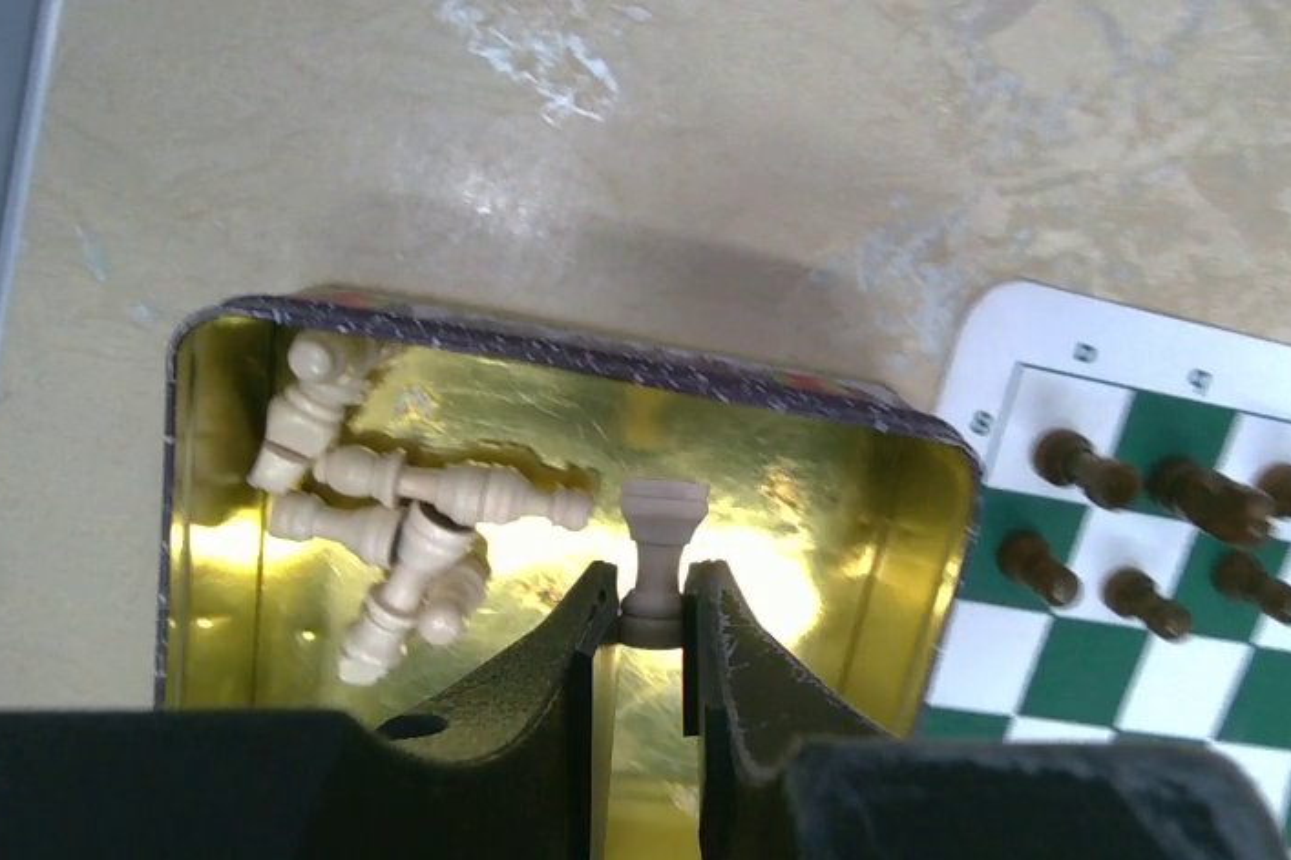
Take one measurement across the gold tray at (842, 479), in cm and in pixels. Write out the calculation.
Physical size ≈ 17.0 cm
Edge pixels: (166, 491), (963, 555)
Apparent size = √((963 - 166)² + (555 - 491)²) = 800 px
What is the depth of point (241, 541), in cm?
19.5
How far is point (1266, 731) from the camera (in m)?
0.266
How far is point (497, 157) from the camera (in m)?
0.194
